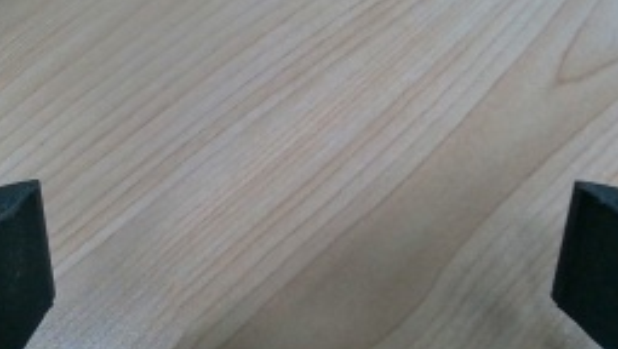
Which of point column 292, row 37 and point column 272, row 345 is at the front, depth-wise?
Point column 272, row 345
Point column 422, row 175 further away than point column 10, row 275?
Yes
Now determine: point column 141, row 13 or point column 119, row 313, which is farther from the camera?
Point column 141, row 13
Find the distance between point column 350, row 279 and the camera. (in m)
0.211 m
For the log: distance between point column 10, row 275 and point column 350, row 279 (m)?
0.148 m
